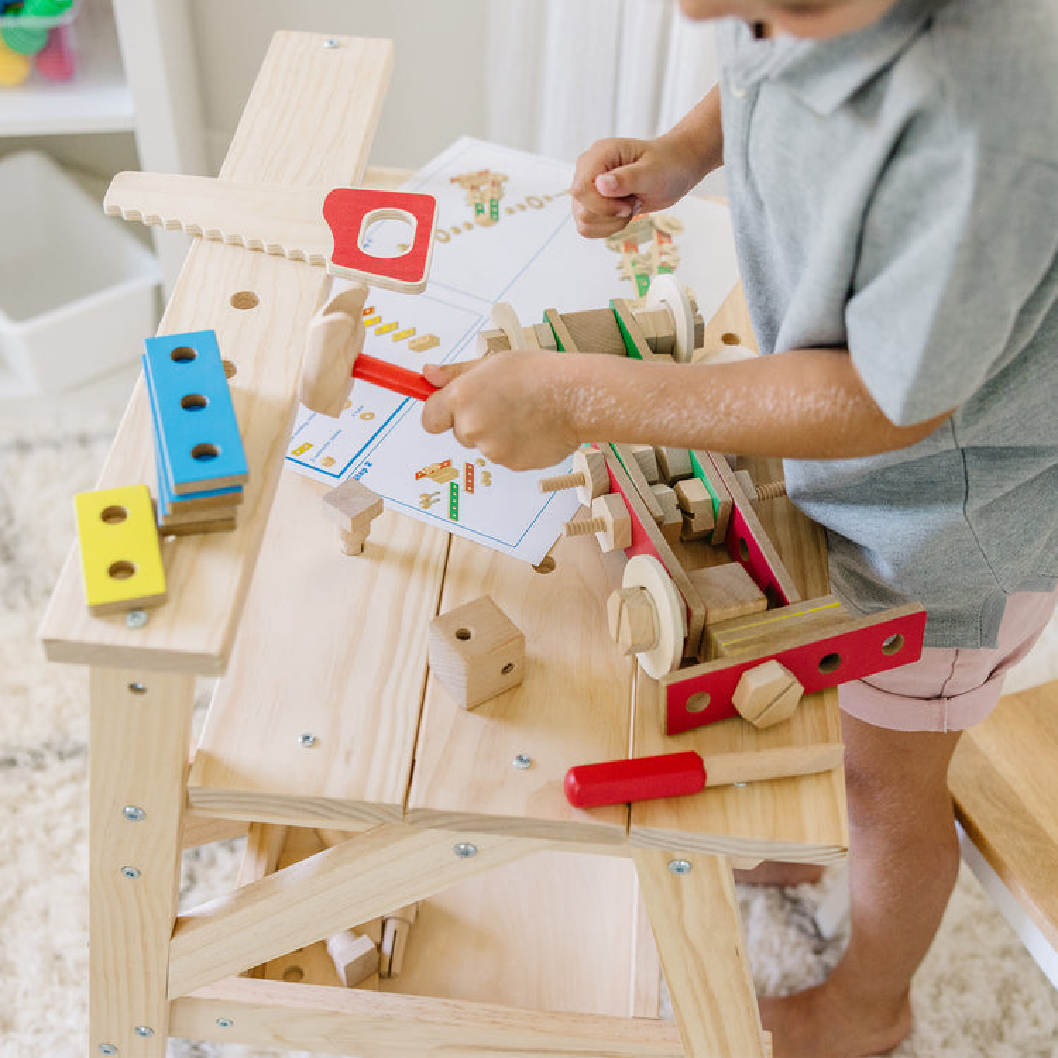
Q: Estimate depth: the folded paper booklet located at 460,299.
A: 144.0 centimetres
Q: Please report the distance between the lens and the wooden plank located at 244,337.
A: 119.3 centimetres
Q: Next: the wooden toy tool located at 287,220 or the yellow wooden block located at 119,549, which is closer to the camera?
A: The yellow wooden block
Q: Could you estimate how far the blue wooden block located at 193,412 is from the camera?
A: 109.2 centimetres
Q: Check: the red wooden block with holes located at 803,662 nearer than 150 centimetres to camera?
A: Yes
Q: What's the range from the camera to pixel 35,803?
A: 177.5 centimetres
